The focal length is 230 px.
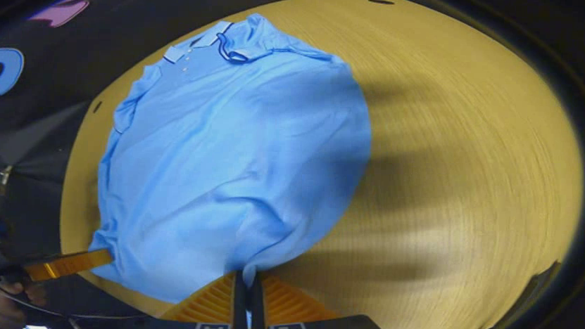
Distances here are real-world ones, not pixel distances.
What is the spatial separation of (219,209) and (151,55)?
2.058 feet

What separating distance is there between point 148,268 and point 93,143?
476 mm

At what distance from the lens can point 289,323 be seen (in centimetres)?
7.0

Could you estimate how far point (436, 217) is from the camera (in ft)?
0.472

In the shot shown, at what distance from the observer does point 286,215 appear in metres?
0.174

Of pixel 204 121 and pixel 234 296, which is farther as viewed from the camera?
pixel 204 121

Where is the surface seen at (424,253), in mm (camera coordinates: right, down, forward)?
(104, 70, 137)

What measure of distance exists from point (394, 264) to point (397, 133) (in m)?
0.118

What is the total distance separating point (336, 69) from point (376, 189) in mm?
150

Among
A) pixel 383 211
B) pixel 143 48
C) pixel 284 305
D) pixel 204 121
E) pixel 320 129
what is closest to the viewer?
pixel 284 305

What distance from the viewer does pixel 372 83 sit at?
204 mm

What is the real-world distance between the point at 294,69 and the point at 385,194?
179mm

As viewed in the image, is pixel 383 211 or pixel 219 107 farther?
pixel 219 107

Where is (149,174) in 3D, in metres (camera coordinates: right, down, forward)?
(-0.182, 0.012, 0.247)

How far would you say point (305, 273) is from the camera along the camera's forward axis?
0.520ft

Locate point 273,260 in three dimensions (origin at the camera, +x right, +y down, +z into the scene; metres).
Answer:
(-0.012, 0.084, 0.159)

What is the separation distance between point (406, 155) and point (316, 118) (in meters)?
0.089

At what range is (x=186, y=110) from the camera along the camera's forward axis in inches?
10.87

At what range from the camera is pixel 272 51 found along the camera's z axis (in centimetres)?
25.8

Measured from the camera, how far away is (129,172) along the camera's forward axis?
27.1 cm

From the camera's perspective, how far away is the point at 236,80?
258 mm

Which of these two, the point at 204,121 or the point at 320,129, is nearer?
the point at 320,129

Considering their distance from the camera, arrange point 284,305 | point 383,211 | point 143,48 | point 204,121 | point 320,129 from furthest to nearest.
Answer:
point 143,48, point 204,121, point 320,129, point 383,211, point 284,305
